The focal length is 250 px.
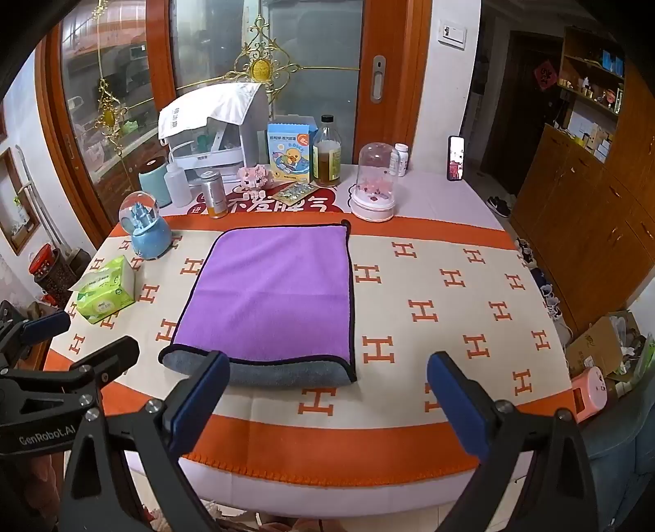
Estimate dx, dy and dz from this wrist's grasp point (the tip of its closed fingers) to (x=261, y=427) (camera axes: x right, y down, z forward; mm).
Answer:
(-89, 153, 150)

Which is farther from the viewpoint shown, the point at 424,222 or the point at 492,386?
the point at 424,222

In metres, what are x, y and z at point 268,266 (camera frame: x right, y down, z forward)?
(-0.111, -0.027, 0.450)

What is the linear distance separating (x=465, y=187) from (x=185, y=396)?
900 millimetres

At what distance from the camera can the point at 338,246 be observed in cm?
48.4

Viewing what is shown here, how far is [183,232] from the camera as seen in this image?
52.3 centimetres

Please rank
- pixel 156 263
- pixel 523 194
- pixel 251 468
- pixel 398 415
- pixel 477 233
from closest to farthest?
1. pixel 251 468
2. pixel 398 415
3. pixel 156 263
4. pixel 477 233
5. pixel 523 194

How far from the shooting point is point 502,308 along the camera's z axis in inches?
15.94

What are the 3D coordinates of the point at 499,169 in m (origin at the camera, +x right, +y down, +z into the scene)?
(2.103, -1.380, 2.341)

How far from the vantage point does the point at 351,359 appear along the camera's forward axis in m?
0.344

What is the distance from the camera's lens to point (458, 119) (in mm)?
607

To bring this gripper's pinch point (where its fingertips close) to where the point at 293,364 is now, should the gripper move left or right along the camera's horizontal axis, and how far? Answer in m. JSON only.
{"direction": "left", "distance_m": 0.049}

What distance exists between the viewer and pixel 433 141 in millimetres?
681

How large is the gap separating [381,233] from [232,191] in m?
0.427

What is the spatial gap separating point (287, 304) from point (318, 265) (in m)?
0.097

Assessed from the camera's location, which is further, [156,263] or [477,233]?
[477,233]

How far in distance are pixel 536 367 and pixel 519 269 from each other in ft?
0.831

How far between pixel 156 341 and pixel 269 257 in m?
0.264

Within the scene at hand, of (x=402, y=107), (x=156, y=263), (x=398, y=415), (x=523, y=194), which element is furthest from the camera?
(x=523, y=194)

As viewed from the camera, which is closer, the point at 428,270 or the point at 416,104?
the point at 428,270

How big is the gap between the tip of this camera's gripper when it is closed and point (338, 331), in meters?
0.247

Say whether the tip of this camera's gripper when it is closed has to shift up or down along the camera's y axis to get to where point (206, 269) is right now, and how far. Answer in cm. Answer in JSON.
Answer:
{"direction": "up", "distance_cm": 5.9}

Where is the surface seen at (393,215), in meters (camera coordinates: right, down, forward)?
(0.155, -0.157, 0.571)

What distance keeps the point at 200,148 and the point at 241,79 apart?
25.6 cm

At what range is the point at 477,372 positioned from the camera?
1.075ft

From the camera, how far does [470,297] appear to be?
16.61 inches

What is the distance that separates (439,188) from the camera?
0.692 m
